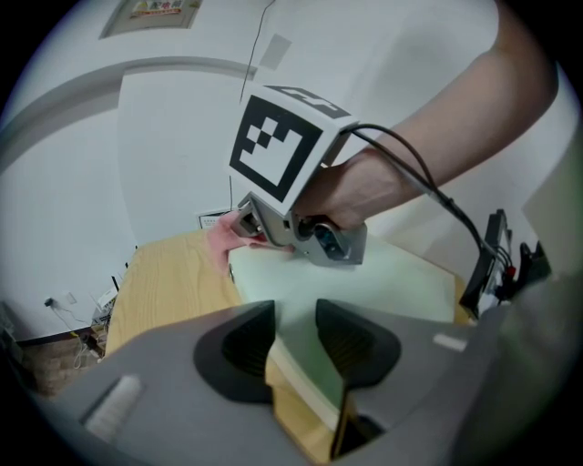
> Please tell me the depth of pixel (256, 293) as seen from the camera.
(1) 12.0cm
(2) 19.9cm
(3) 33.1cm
1
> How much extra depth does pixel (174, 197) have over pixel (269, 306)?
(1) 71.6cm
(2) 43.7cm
2
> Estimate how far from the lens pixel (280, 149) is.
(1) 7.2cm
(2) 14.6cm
1
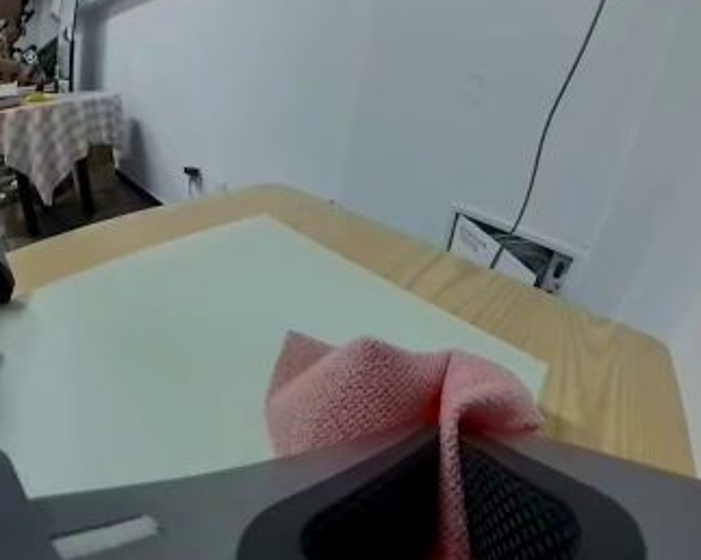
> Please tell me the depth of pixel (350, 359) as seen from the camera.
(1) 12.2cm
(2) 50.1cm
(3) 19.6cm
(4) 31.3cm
1
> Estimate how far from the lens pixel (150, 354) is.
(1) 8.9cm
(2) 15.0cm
2
